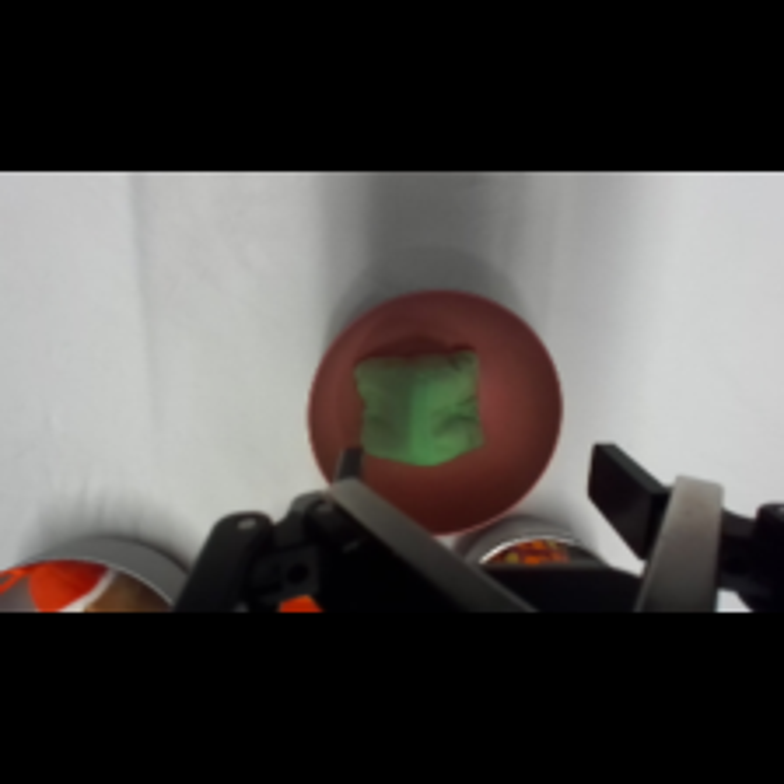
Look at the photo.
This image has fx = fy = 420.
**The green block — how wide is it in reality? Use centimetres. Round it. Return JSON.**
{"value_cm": 9}

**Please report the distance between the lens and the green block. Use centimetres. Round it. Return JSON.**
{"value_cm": 32}

